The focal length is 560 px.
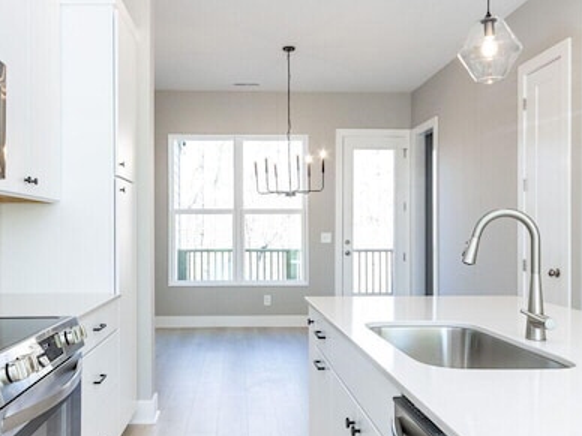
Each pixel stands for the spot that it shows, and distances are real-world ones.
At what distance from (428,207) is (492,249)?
2.29 m

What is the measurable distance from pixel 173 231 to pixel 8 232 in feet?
12.9

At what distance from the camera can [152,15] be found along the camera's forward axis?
3515 millimetres

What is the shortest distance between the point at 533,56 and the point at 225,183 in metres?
3.72

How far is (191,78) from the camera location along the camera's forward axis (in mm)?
6141

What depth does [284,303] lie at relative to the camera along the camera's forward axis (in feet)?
22.3

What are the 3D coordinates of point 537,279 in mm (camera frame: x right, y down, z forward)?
(709, 179, 1677)

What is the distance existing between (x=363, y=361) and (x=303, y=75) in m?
4.95

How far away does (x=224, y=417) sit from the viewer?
3.53m

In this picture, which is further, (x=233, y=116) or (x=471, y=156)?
(x=233, y=116)

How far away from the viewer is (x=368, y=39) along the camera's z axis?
16.4 ft

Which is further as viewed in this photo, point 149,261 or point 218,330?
point 218,330

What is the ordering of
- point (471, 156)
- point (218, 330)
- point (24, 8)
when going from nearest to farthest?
1. point (24, 8)
2. point (471, 156)
3. point (218, 330)

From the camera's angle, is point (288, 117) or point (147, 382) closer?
point (147, 382)

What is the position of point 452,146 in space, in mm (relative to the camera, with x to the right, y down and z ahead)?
(1575, -706, 5674)

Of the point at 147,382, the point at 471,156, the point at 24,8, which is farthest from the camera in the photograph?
the point at 471,156

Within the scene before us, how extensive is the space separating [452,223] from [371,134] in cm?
171

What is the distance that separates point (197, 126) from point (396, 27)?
281 cm

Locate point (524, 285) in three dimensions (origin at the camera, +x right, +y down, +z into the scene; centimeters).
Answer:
(169, 49, 422)

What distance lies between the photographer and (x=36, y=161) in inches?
95.7

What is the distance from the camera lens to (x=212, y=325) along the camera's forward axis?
21.9ft

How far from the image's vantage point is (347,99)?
6.90 m

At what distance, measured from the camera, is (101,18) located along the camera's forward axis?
2818mm
